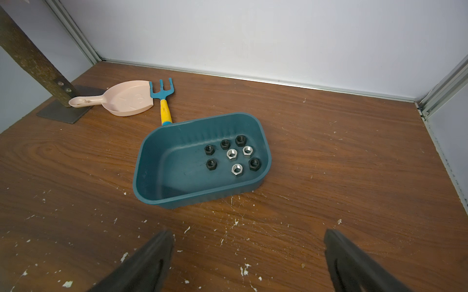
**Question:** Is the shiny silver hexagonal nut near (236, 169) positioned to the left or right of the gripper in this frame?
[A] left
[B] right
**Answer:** A

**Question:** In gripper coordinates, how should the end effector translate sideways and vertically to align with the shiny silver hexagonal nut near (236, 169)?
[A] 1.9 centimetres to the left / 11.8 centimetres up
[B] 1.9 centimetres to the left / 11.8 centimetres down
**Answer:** B

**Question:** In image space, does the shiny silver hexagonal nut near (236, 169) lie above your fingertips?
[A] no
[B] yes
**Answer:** B

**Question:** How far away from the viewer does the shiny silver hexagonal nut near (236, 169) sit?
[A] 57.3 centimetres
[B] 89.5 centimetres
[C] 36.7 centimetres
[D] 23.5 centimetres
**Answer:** C

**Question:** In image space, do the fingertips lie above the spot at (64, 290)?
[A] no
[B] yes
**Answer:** B

